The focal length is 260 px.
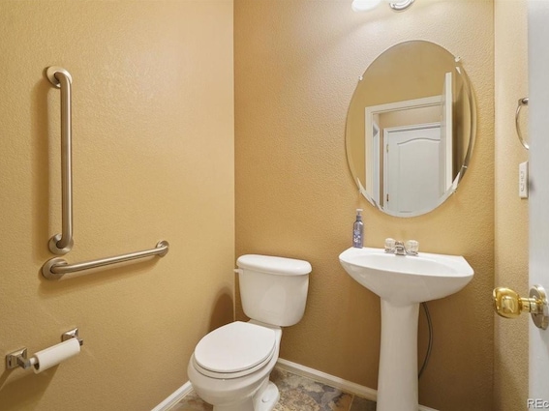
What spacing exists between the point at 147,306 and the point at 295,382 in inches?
39.3

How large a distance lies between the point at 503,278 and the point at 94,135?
1.78m

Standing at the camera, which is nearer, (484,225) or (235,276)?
(484,225)

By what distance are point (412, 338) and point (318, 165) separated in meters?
1.01

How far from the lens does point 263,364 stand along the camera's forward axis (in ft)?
3.67

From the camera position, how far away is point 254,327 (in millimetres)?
1380

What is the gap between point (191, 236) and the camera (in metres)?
1.53

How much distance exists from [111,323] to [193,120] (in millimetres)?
1110

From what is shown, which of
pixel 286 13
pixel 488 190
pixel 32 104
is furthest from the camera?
pixel 286 13

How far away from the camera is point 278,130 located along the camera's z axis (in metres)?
1.69

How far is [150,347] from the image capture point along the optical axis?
1323 mm

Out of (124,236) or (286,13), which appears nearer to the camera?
(124,236)

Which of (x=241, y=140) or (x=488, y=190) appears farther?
(x=241, y=140)

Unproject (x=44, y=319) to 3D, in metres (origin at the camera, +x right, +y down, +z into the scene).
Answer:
(-0.84, 0.41, 0.96)

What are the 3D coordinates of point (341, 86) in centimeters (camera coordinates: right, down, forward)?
(39, -70, 150)

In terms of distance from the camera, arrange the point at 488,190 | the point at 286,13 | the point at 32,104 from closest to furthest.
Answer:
the point at 32,104 → the point at 488,190 → the point at 286,13

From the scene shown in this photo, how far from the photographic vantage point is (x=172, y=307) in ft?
4.68

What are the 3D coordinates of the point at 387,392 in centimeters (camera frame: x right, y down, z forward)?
(52, 85, 117)

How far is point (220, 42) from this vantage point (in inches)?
67.8

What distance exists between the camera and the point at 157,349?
1.36 meters

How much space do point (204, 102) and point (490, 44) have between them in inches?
58.7

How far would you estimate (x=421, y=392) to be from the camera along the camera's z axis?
1329 millimetres

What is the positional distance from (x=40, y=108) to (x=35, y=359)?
0.85 meters
